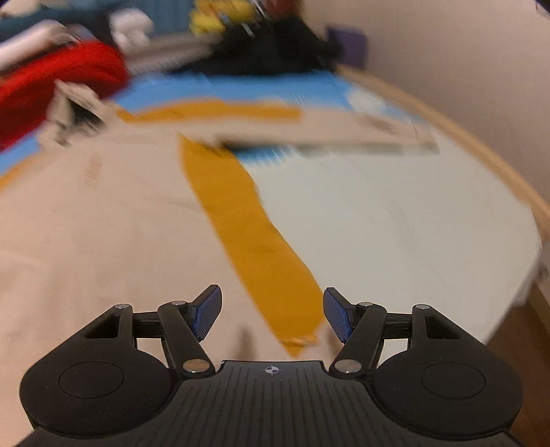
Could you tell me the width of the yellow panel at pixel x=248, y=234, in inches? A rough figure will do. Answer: 2
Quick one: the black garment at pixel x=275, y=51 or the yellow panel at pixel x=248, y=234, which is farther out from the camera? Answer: black garment
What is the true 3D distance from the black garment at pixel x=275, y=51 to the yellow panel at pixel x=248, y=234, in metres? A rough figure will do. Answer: 0.83
